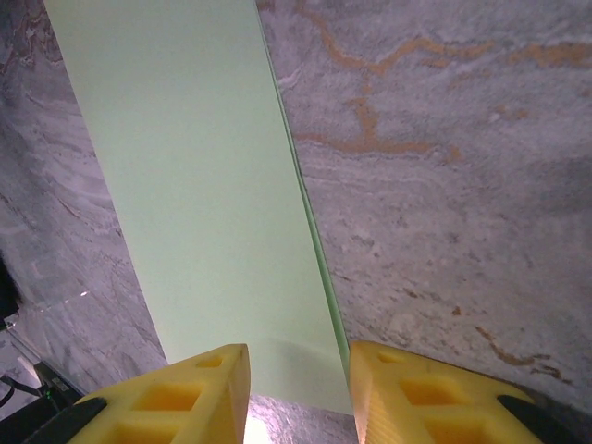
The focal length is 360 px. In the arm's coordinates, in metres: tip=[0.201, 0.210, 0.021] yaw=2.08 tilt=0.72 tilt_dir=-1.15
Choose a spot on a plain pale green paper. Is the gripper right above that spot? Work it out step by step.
Plain pale green paper: pixel (171, 78)
Going straight down, the gripper lands at: (321, 341)
Gap right in the picture ≈ -0.050 m
Gap up in the picture ≈ 0.068 m
Picture right, in the arm's axes = (cos(yaw), sin(yaw)) = (cos(2.08), sin(2.08)) = (-0.487, 0.873)
Picture up, in the arm's axes = (-sin(yaw), cos(yaw)) = (-0.873, -0.487)
Move = gap right × picture right + gap up × picture up = -0.050 × (-0.487, 0.873) + 0.068 × (-0.873, -0.487) = (-0.035, -0.077) m
Target = tip + move = (0.201, 0.210) + (-0.035, -0.077) = (0.166, 0.133) m
Length of the move = √((-0.035)² + (-0.077)²) = 0.085 m
Lined up (within 0.02 m)? 0.085 ≥ 0.02, so no
